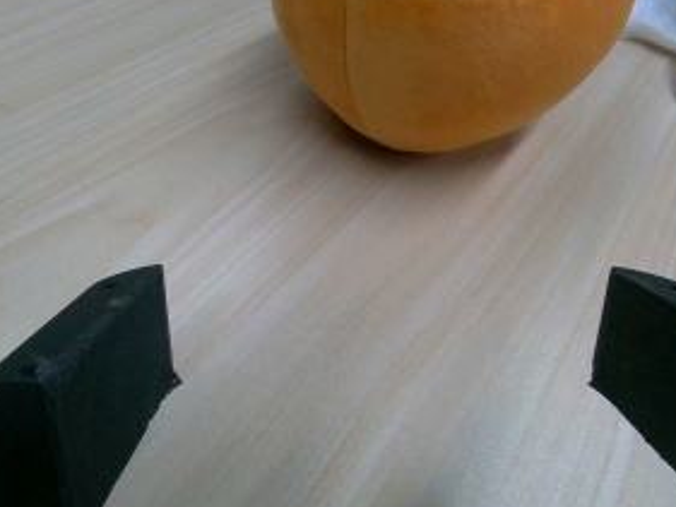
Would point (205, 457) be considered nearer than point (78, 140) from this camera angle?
Yes

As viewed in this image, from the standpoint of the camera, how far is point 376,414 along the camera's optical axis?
0.472 feet

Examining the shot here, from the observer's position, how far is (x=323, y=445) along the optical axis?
13.7 cm

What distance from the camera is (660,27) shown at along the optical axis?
29.2 cm

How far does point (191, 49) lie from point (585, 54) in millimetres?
171

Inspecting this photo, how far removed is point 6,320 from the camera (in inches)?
5.82

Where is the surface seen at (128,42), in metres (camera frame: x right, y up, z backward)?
(-0.097, 0.098, -0.242)

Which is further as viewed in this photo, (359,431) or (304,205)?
(304,205)

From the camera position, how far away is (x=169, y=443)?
0.133m

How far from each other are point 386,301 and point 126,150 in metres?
0.113

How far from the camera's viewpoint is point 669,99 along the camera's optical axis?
0.878 ft

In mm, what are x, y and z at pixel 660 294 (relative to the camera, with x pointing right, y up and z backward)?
(51, -6, -81)

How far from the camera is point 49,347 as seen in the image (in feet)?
0.211

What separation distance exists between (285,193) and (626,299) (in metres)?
0.128

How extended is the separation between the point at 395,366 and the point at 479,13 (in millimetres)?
101

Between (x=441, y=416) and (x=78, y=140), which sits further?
(x=78, y=140)

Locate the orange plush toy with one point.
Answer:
(453, 42)

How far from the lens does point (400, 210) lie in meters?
0.194
